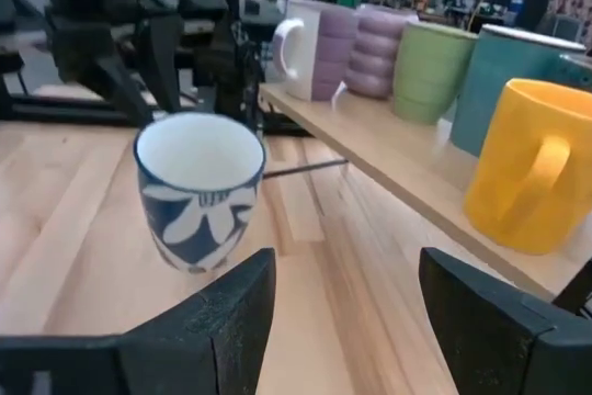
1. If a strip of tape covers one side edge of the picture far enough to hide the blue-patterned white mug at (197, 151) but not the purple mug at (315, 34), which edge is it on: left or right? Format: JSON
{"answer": "left"}
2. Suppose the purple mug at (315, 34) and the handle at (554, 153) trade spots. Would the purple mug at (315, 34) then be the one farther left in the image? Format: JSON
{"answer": "no"}
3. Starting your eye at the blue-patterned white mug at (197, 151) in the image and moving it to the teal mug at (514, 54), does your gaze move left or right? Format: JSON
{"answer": "right"}
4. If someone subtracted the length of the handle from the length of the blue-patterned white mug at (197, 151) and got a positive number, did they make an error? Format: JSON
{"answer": "no"}
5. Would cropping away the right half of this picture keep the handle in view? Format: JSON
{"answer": "no"}
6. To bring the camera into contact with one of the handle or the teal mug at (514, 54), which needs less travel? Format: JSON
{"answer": "the handle"}
